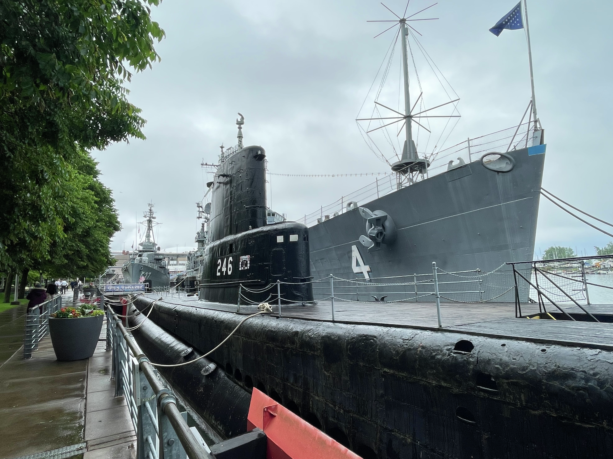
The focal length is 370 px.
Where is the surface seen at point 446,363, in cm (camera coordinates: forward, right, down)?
(359, 135, 129)

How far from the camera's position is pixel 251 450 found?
3937 millimetres

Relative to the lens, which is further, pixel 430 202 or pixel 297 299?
pixel 430 202

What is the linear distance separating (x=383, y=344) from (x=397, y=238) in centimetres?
972

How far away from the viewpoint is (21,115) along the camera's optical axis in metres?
5.09

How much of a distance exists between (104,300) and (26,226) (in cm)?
882

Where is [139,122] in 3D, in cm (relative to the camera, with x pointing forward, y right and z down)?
(775, -346, -222)

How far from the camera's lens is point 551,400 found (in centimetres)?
281

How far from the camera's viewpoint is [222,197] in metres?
11.9

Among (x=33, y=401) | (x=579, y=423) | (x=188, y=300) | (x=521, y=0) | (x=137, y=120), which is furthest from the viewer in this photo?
(x=188, y=300)

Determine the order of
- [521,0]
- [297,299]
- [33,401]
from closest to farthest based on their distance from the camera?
[33,401] < [297,299] < [521,0]

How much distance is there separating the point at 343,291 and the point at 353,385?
39.7 feet

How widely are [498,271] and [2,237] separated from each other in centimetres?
1107

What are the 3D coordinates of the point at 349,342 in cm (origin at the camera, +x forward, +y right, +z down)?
(478, 55, 145)

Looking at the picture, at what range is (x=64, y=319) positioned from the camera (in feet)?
23.9

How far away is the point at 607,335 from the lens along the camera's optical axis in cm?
345

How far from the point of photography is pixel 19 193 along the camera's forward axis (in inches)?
228

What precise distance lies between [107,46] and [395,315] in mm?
5462

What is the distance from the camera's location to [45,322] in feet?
36.1

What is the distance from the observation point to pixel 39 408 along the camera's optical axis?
5.01 metres

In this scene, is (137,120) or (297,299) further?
(297,299)

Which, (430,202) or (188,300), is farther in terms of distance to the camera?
(188,300)

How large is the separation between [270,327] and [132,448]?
2941mm
